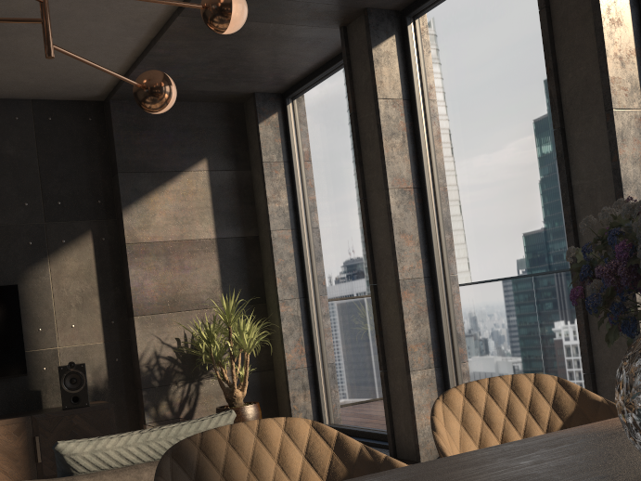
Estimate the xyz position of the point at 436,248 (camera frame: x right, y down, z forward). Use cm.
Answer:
(77, 5, 543)

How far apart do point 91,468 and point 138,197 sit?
15.9ft

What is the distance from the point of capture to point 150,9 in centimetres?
527

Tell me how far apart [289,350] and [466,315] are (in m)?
2.20

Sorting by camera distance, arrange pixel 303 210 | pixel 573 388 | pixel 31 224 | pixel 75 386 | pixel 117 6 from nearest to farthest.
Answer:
pixel 573 388
pixel 117 6
pixel 75 386
pixel 31 224
pixel 303 210

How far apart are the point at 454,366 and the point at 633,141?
213cm

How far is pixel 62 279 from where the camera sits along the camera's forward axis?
674 cm

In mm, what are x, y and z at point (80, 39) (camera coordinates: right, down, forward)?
(-1608, -1340, 5640)

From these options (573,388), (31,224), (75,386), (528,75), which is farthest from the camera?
(31,224)

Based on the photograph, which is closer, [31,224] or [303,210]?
[31,224]

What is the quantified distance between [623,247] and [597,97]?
9.80 feet

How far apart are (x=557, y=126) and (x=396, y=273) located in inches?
66.3

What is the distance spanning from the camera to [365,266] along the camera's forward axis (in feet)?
20.6

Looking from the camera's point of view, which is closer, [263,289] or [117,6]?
[117,6]

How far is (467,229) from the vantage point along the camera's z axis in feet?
16.9

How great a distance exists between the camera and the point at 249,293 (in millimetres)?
7259

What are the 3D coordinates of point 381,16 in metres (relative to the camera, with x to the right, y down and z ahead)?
(0.41, -1.48, 5.54)

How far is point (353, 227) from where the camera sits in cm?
640

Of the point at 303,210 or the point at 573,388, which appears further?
the point at 303,210

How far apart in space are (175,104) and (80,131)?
0.83 metres

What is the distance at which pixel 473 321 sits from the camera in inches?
202

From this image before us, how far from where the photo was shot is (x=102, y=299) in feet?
22.5

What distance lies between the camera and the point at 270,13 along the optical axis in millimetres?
5415
